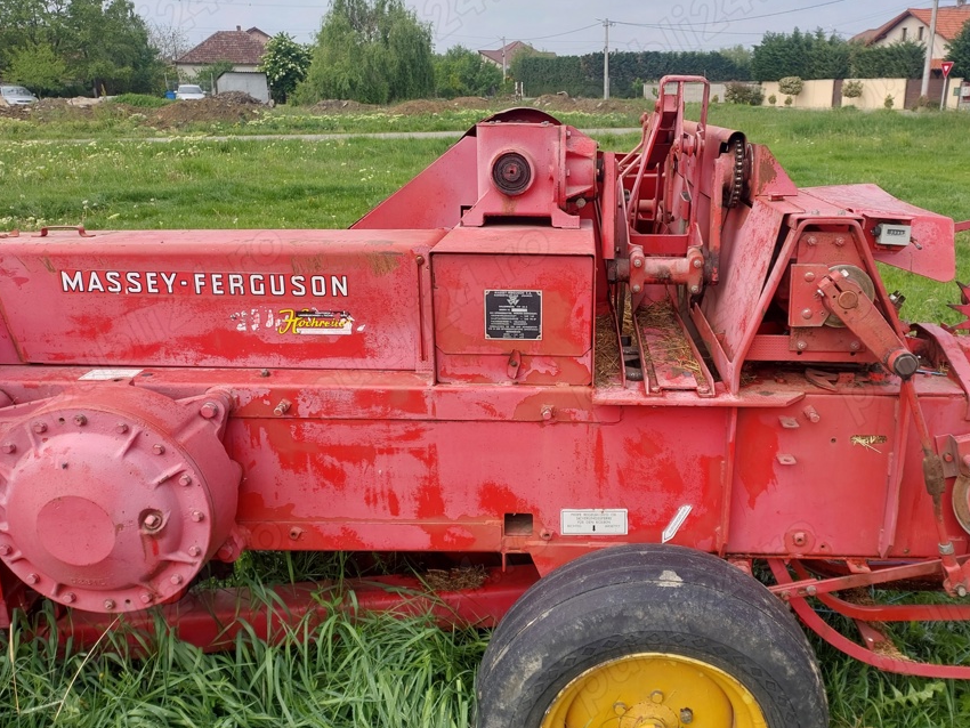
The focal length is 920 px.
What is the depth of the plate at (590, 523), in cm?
186.6
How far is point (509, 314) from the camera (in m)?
1.780
